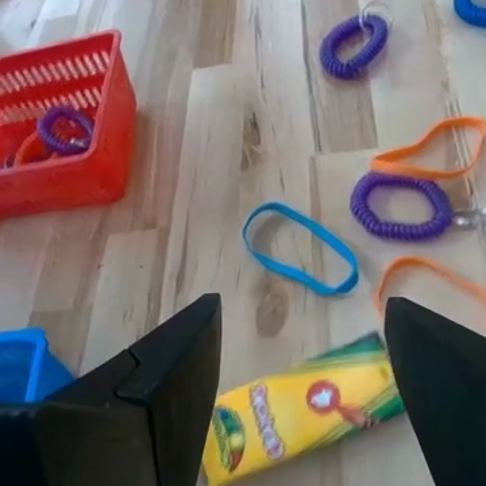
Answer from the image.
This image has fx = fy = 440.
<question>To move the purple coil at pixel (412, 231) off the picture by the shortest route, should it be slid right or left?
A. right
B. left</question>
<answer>A. right</answer>
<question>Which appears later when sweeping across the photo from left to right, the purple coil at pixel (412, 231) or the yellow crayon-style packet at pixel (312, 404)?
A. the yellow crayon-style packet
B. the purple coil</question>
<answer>B. the purple coil</answer>
